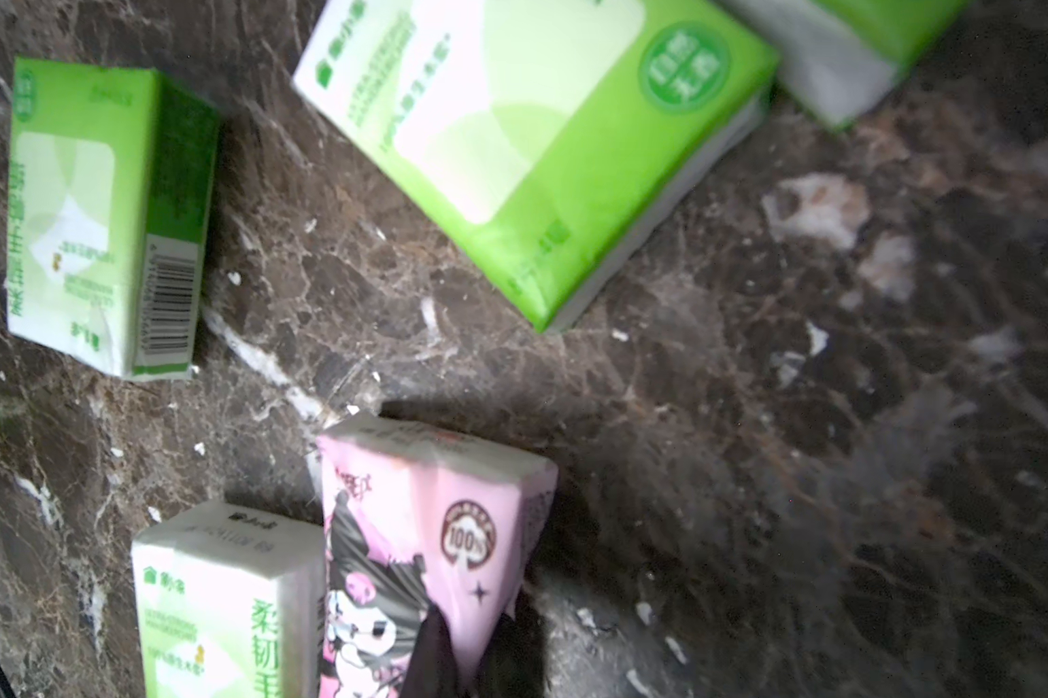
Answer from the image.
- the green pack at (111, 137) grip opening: 2 in
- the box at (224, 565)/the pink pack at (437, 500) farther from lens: the box
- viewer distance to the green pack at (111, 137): 4 in
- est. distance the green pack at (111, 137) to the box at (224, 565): 4 in
